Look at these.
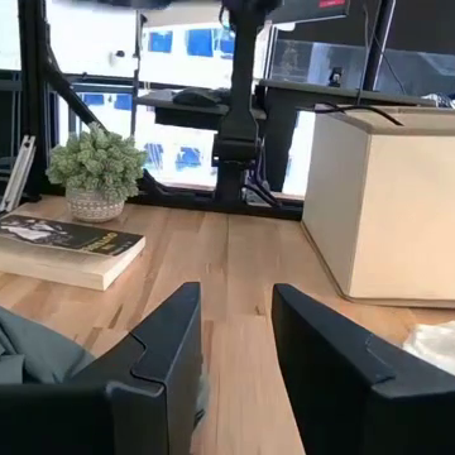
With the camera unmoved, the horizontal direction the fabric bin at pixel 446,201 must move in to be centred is left.
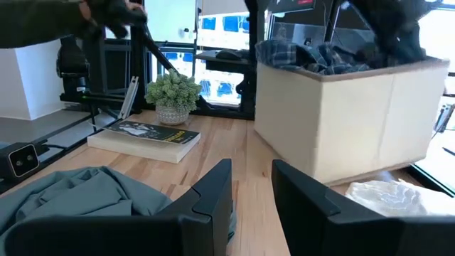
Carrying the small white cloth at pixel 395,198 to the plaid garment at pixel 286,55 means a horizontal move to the left in the frame.
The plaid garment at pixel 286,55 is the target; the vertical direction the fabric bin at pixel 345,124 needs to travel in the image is up.
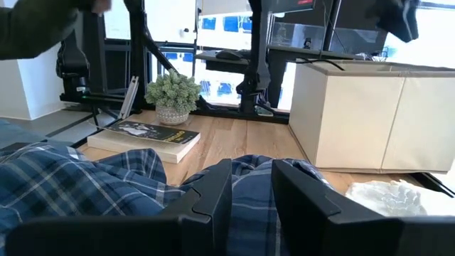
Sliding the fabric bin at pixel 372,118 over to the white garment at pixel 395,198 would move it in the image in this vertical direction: down.
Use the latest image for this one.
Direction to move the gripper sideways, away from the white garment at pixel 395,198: left.
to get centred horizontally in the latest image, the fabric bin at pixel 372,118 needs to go left.
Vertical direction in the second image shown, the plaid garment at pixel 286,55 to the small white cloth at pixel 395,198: down.
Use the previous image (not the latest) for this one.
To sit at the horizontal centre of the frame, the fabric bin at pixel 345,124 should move left.
